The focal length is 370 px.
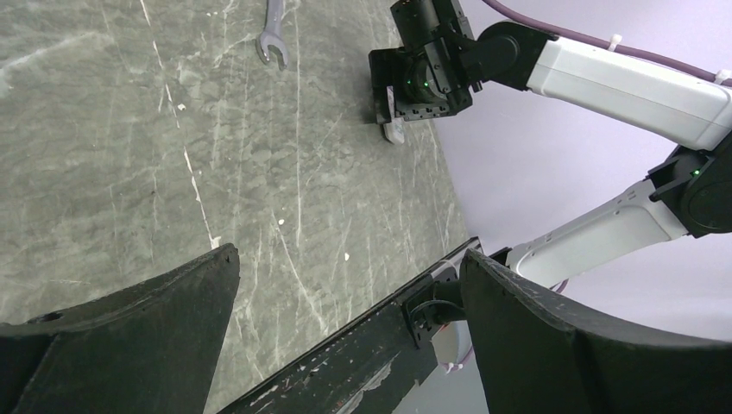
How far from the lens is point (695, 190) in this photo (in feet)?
1.14

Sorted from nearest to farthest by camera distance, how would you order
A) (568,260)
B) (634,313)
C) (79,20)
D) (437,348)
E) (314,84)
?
(79,20) → (568,260) → (314,84) → (437,348) → (634,313)

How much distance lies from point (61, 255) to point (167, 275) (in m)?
0.19

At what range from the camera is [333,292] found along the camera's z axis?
16.88 inches

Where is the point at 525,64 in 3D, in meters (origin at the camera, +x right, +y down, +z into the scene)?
(0.160, -0.145, 0.370)

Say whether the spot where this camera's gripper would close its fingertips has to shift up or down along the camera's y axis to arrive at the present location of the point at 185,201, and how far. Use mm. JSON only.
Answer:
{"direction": "up", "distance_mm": 24}

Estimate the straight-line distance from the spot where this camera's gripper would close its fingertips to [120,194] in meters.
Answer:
0.21

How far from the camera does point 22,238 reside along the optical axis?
0.729ft

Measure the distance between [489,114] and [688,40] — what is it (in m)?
0.33

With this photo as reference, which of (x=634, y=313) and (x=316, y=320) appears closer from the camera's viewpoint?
(x=316, y=320)

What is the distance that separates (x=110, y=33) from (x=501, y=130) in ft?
2.25

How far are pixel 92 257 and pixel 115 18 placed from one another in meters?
0.20

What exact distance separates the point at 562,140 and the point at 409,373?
20.83 inches

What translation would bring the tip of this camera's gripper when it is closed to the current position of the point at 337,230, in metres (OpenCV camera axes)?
(-0.027, 0.009, 0.312)

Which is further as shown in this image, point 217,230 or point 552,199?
point 552,199

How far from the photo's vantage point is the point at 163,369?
93 millimetres

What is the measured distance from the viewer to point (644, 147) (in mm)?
654

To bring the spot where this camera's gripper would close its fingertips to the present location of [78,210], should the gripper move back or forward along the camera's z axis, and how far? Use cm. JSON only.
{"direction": "forward", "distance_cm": 9.9}

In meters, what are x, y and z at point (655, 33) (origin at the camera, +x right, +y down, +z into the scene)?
(0.489, -0.296, 0.619)

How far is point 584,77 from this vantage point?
14.18 inches

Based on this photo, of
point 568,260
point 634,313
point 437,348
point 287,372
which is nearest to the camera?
point 287,372

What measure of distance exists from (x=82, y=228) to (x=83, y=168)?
4.3 centimetres

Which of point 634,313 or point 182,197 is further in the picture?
point 634,313

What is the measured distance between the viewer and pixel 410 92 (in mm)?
486

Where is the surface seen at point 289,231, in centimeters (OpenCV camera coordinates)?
(-8.0, 2.4, 39.8)

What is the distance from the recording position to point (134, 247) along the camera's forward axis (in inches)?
10.68

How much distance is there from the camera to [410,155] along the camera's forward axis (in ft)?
2.24
